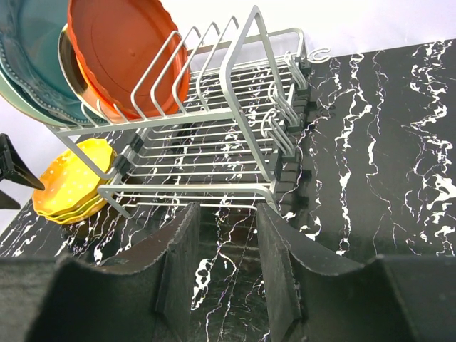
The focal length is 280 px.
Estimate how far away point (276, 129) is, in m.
0.369
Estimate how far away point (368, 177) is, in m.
0.410
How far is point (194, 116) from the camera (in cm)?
29.2
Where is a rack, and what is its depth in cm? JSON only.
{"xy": [216, 153], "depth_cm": 55.4}
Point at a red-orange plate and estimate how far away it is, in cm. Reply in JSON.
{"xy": [117, 35], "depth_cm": 33.6}
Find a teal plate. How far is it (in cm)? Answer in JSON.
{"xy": [32, 24], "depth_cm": 31.6}
